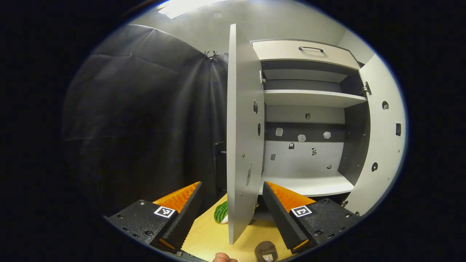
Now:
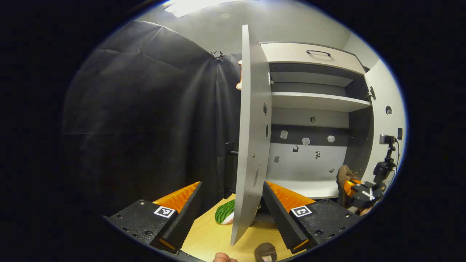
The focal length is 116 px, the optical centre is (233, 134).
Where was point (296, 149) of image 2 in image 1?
[292, 146]
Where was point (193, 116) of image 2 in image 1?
[188, 117]
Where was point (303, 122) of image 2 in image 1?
[298, 119]
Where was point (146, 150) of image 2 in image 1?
[144, 152]
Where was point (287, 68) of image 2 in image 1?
[279, 65]
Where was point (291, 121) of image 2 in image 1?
[285, 118]
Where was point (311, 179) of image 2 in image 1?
[309, 176]
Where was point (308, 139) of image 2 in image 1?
[303, 136]
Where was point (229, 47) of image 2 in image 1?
[223, 46]
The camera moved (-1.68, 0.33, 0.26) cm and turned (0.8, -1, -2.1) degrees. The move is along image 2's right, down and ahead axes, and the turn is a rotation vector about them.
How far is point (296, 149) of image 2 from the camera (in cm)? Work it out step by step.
Match in image 1: (292, 146)
Lens distortion: too large to triangulate
Estimated depth ~ 60.8 cm
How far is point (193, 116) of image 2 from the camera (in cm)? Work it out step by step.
Match in image 1: (188, 117)
Lens distortion: small
Corrected for the turn = (188, 117) rotated by (-0.8, 1, 2.1) degrees = (191, 117)
Parallax in x = 191 - 193 = -2 px, too small to triangulate
Estimated depth ~ 80.6 cm
